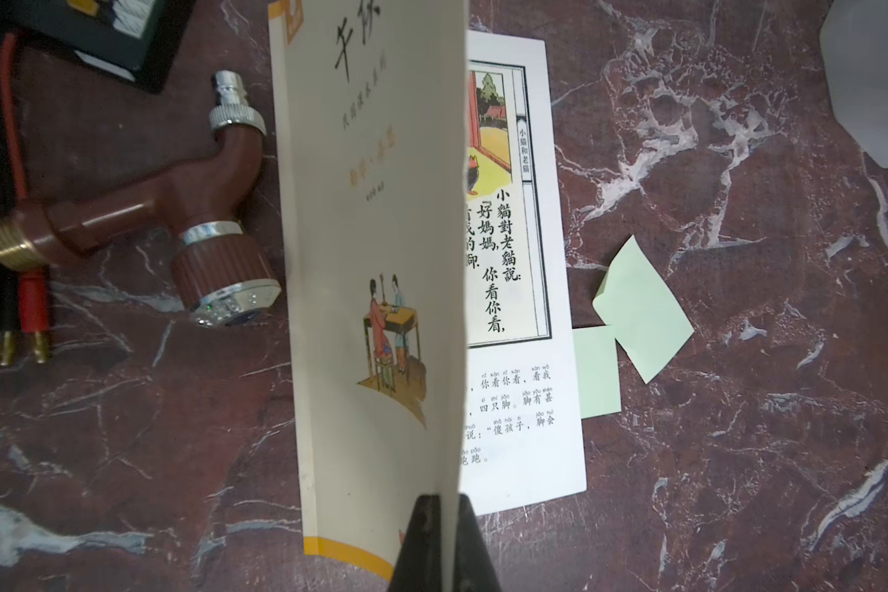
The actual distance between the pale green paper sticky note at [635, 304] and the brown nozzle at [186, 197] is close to 0.253m.
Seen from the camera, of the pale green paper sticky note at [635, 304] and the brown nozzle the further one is the pale green paper sticky note.
